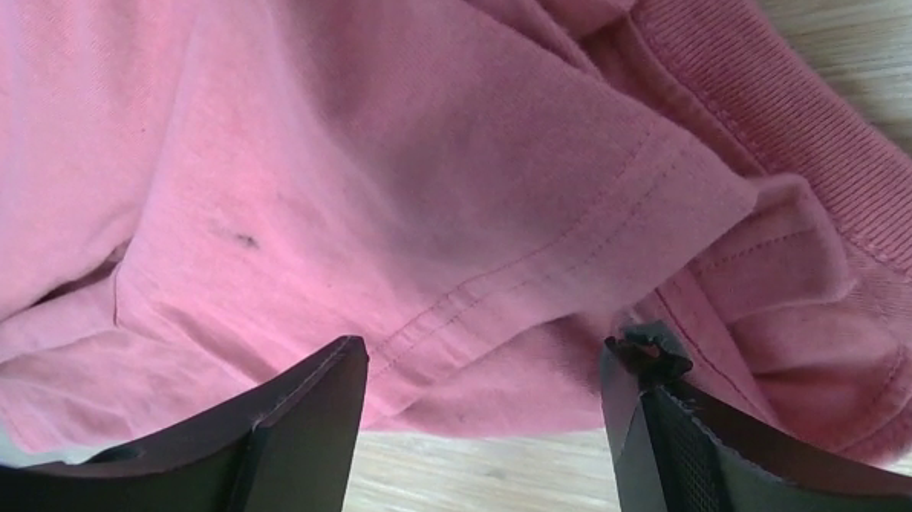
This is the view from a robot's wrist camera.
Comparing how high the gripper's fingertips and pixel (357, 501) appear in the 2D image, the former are higher.
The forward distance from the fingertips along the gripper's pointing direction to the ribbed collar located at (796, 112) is 1.2cm.
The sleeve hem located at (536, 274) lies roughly 2.9cm from the fingertips.
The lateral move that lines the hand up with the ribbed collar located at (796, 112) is 5.8cm right.
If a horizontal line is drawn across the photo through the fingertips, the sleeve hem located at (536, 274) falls above it.
